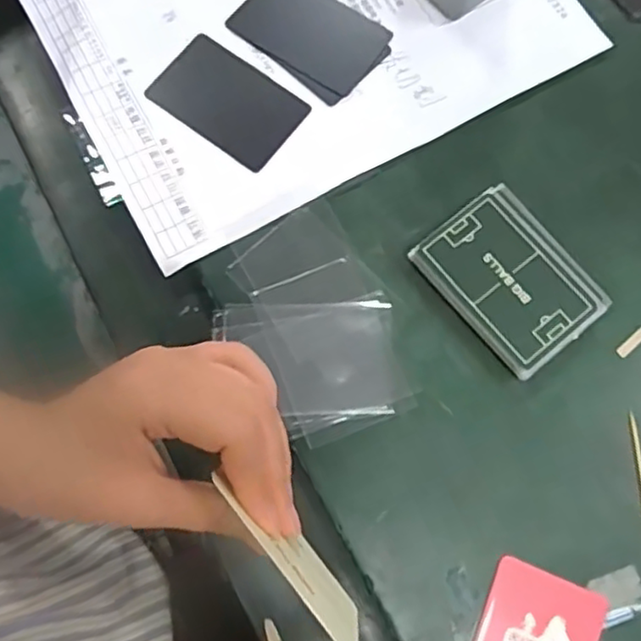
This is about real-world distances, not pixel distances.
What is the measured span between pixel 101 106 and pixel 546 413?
0.983 ft

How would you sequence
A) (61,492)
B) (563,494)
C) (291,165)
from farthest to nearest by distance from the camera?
(291,165)
(563,494)
(61,492)

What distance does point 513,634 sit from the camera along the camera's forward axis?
1.011 feet

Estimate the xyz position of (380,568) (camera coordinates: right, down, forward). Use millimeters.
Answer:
(29, 121, 317)

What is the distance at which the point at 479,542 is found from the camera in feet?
1.044

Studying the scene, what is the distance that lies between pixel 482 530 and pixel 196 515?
148 mm

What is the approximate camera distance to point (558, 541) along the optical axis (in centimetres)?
31.9

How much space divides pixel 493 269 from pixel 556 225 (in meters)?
0.051

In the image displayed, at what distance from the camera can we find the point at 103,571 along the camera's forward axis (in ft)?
1.089

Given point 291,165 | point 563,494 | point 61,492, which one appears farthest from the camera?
point 291,165

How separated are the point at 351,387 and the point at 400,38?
0.706 feet

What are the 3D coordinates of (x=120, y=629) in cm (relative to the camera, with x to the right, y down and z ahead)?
(-10.6, 16.4, 34.4)

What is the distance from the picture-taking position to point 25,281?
118.6 centimetres

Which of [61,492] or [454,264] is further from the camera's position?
[454,264]

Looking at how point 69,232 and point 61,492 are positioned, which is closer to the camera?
point 61,492

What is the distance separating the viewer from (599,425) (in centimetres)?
33.3

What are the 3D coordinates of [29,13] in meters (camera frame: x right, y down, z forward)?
(-0.177, -0.186, 0.393)

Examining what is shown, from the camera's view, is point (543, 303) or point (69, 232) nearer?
point (543, 303)

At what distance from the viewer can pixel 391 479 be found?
1.063ft

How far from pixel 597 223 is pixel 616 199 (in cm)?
1.7

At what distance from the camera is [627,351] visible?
0.344m

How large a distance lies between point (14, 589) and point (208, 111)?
0.267 meters

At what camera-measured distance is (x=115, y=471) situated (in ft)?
0.795
